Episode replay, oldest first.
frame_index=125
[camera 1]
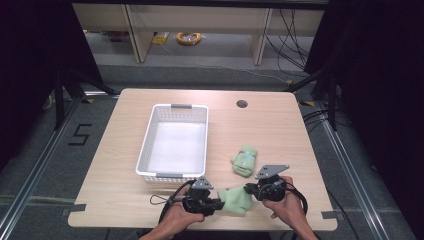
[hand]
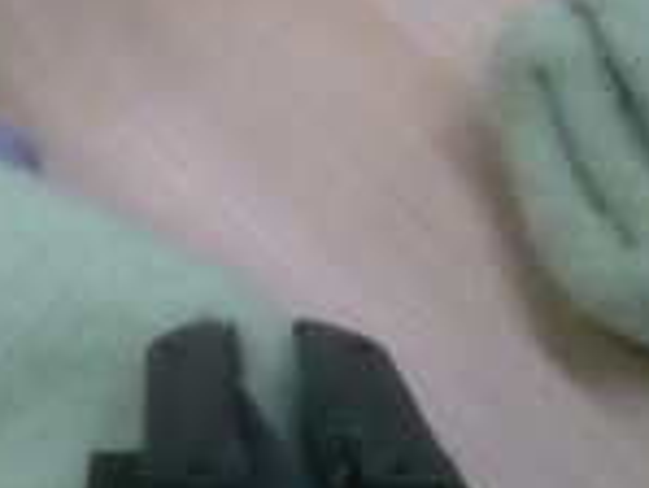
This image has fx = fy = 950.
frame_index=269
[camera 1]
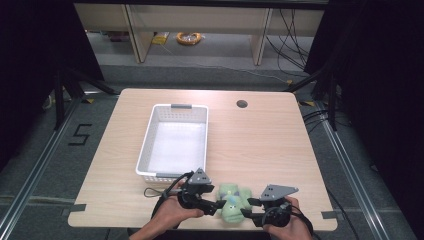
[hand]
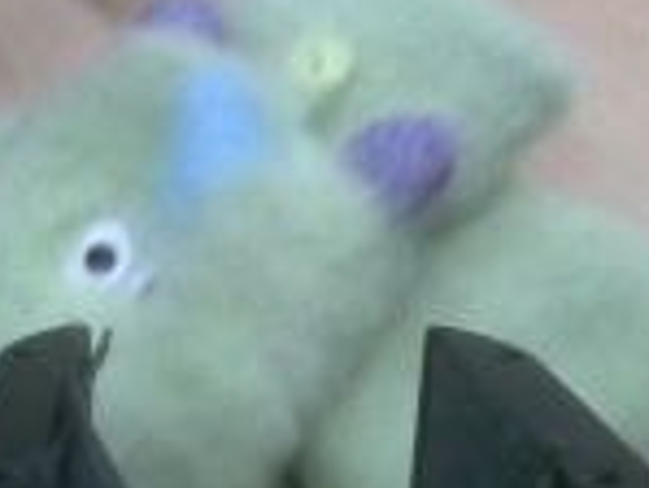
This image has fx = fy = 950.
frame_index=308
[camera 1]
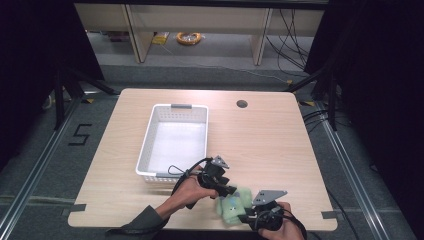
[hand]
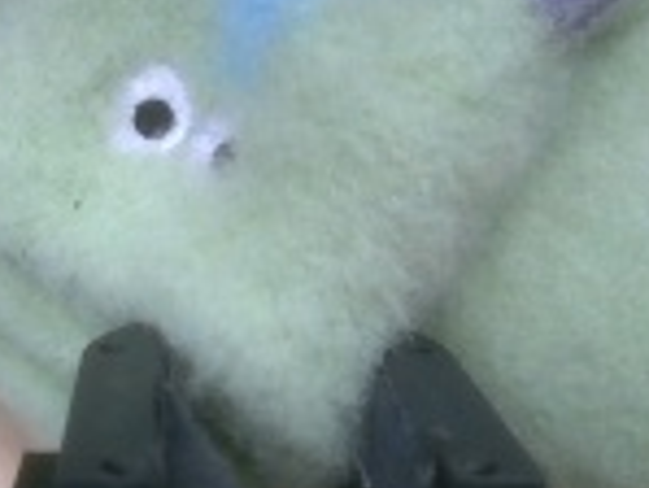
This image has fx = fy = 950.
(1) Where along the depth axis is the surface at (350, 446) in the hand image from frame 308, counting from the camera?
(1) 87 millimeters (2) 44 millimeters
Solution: (1) 87 millimeters
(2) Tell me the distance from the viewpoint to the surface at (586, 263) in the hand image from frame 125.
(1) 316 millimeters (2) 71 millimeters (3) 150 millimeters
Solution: (3) 150 millimeters
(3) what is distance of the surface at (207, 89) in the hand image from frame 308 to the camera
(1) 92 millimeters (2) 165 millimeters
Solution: (1) 92 millimeters
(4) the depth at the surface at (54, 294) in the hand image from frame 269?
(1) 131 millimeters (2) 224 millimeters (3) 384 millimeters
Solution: (1) 131 millimeters
